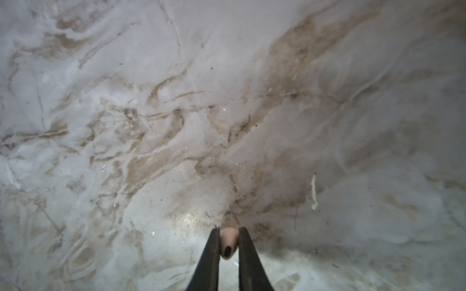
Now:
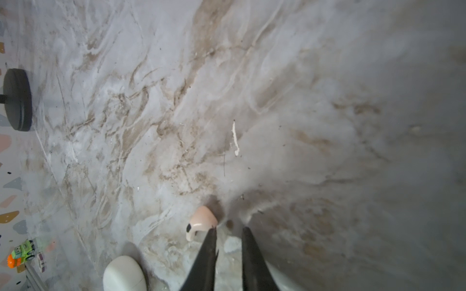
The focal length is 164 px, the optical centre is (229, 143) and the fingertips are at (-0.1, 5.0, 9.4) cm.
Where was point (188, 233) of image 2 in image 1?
out of view
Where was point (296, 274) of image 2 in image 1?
out of view
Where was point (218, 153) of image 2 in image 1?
[289, 204]
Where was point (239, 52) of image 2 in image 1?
[331, 103]
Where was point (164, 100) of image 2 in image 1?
[212, 132]
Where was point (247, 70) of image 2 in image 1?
[339, 125]
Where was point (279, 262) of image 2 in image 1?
out of view
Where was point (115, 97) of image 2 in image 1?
[116, 110]
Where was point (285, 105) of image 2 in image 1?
[378, 168]
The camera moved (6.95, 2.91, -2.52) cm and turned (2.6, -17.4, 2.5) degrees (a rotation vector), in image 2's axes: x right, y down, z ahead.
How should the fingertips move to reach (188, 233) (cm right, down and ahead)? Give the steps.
Match in image 1: out of view, so can't triangulate
Estimated depth ≈ 11.0 cm
Right of the camera ≈ -2.8 cm
Down from the camera ≈ 5.6 cm
Offset = (right, down, depth) - fingertips = (-2.8, 5.6, 11.0) - (-0.1, 5.0, 9.4) = (-2.7, 0.6, 1.6) cm
Between the fingers? maybe
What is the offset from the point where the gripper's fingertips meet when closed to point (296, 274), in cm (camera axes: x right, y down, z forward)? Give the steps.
Match in image 1: out of view, so can't triangulate
Estimated depth ≈ 8.4 cm
Right of the camera ≈ 3.5 cm
Down from the camera ≈ 6.4 cm
Offset = (right, down, depth) - fingertips = (3.5, 6.4, 8.4) - (-0.1, 5.0, 9.4) = (3.6, 1.4, -1.0) cm
Between the fingers? maybe
